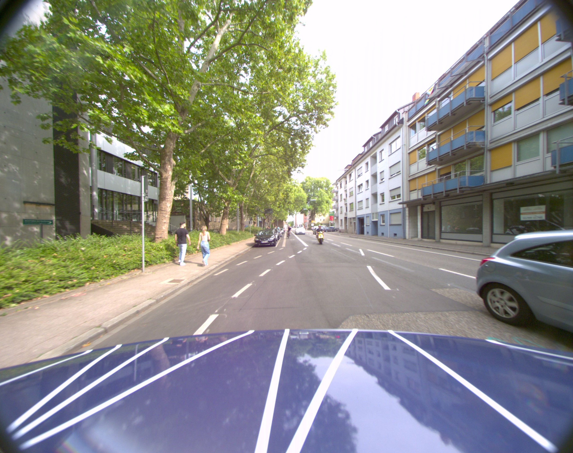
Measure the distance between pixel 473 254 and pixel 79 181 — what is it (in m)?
18.9

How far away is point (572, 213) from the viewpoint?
8714 millimetres

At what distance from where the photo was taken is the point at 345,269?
7614 mm

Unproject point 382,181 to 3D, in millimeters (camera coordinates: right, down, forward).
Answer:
(12186, -5982, 25695)

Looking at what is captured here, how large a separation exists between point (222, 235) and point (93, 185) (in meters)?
9.60

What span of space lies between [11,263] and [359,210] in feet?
117

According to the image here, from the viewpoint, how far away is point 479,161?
13.3 m

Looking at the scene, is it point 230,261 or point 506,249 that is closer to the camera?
point 506,249

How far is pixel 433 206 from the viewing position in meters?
17.2

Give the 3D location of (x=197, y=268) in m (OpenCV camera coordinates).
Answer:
(-3.69, 1.63, 8.25)

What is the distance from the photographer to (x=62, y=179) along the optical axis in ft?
38.1

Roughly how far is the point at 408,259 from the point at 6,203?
18940 millimetres

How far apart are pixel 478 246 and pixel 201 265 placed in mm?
8002

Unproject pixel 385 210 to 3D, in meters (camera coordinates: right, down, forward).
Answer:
(12.29, -2.33, 25.24)

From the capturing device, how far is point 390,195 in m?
24.2

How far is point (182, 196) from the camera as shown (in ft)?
120

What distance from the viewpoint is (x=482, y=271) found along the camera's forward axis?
327 cm

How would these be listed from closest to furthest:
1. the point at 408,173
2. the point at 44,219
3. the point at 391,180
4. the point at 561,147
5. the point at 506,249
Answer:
the point at 506,249, the point at 561,147, the point at 44,219, the point at 408,173, the point at 391,180

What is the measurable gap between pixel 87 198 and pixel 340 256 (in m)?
16.6

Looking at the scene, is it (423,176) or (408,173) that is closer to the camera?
(423,176)

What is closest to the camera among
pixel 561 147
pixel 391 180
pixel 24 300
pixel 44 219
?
pixel 24 300

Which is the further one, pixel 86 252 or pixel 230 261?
pixel 230 261

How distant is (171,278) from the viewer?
21.7 feet
